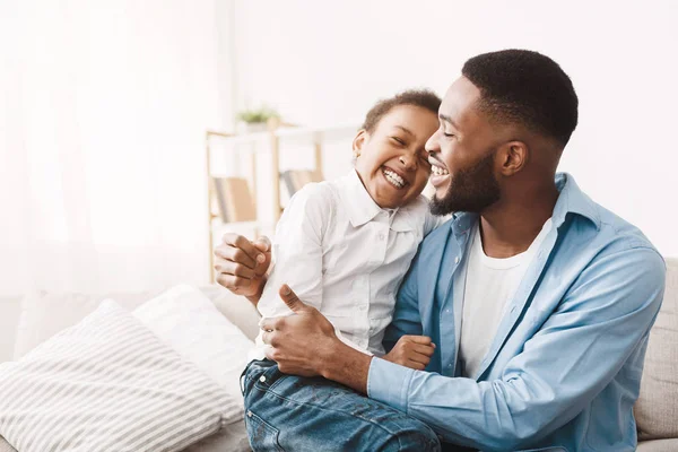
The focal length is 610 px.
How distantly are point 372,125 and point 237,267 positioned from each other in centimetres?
49

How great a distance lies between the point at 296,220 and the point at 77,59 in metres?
2.59

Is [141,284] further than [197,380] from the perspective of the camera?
Yes

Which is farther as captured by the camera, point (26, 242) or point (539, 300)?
point (26, 242)

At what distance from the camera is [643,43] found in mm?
2500

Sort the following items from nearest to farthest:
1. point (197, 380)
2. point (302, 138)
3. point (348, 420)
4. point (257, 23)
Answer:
point (348, 420) → point (197, 380) → point (302, 138) → point (257, 23)

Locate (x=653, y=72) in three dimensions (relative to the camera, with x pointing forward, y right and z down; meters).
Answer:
(2.48, 1.27, -0.62)

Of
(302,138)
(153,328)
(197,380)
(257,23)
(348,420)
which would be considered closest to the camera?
(348,420)

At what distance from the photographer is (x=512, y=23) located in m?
2.88

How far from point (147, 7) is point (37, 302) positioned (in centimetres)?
227

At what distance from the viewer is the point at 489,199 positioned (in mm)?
1291

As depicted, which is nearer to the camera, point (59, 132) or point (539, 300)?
point (539, 300)

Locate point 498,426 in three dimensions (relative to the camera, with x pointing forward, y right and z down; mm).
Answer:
(1063, 277, 347)

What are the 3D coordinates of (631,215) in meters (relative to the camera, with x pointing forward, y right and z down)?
(2.59, 1.23, -0.05)

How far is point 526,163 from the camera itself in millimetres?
1256

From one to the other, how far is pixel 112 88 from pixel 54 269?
1.06 meters

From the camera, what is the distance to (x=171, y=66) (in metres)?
3.79

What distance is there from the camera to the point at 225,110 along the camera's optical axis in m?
4.14

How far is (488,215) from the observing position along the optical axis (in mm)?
1348

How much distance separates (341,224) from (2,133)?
2.43 metres

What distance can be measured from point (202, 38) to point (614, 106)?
8.38 ft

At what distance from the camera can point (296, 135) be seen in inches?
129

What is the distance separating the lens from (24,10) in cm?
313
